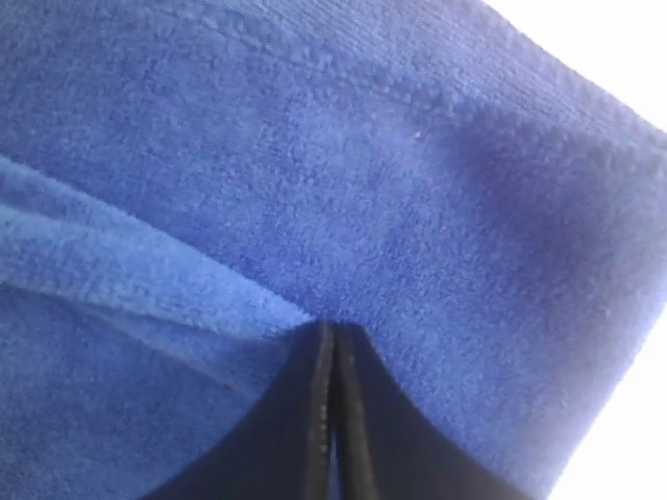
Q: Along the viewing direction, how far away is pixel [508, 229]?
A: It's about 0.113 metres away.
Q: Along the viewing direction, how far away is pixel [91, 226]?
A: It's about 0.105 metres away.
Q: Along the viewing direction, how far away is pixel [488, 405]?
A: It's about 0.116 metres away.
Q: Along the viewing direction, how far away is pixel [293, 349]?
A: It's about 0.112 metres away.
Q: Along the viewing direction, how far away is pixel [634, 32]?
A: It's about 0.108 metres away.
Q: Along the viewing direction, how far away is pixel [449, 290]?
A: It's about 0.113 metres away.
